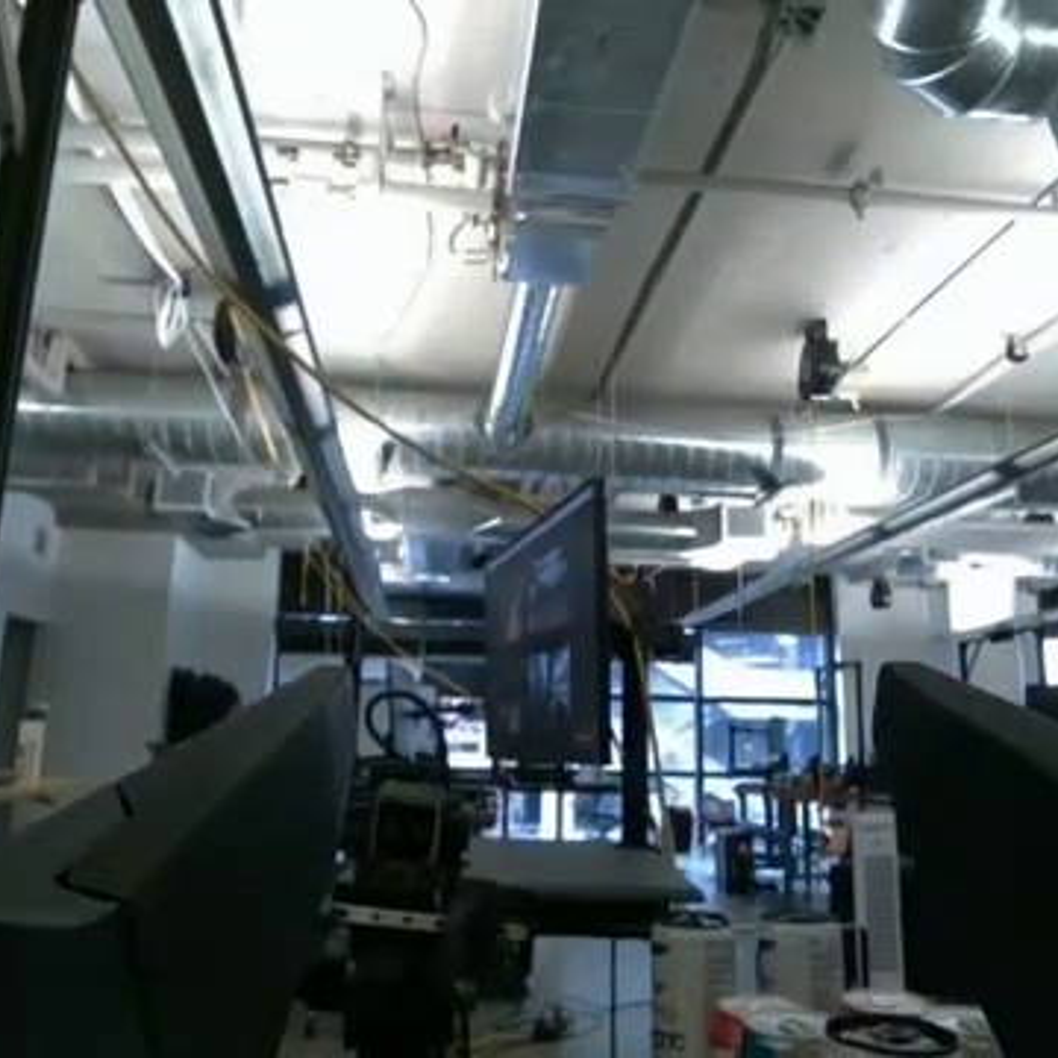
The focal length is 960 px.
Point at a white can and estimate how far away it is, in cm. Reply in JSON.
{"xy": [692, 941], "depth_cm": 63.0}
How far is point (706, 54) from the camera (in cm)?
253.7
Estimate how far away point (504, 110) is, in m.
2.697
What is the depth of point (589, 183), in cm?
248.5
